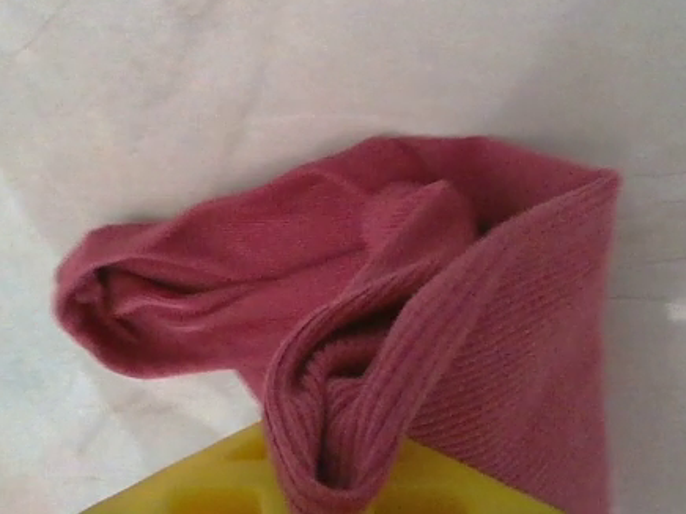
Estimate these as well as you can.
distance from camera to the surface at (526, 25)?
approximately 16.3cm

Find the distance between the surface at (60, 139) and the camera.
approximately 25.8cm

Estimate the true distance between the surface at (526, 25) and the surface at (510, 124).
approximately 2.7cm

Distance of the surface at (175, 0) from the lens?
approximately 20.3cm

